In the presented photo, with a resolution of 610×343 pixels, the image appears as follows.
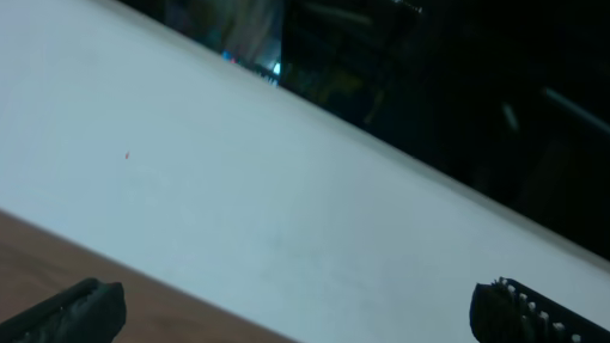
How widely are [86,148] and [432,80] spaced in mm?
615

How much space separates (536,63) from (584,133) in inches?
7.29

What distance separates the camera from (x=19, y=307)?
453mm

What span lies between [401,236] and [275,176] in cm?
24.2

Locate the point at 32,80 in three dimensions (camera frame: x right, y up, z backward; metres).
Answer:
(-0.420, 0.140, -0.587)

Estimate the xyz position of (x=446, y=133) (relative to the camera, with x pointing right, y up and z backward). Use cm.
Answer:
(27.4, 7.4, -75.3)

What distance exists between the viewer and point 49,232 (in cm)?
61.8

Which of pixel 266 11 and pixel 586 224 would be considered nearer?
pixel 266 11

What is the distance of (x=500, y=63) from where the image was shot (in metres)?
0.743

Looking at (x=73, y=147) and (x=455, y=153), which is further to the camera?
(x=455, y=153)

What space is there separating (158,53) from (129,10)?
0.270 ft

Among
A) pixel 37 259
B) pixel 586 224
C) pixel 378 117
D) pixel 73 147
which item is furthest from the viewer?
pixel 586 224

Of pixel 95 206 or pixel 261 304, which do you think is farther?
pixel 261 304

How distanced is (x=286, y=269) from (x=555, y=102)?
0.623 m

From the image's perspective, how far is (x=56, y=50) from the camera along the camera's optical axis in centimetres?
58.3

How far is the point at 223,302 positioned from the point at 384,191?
1.100ft

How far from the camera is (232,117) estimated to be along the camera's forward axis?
621 millimetres

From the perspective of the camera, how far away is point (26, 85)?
587mm

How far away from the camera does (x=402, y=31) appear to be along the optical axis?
0.706m

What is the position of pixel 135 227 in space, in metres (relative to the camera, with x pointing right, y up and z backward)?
(-0.278, -0.092, -0.635)

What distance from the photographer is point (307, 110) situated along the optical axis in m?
0.631

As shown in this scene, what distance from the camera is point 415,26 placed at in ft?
2.323

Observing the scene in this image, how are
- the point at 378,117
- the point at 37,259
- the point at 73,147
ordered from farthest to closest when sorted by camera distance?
1. the point at 378,117
2. the point at 73,147
3. the point at 37,259
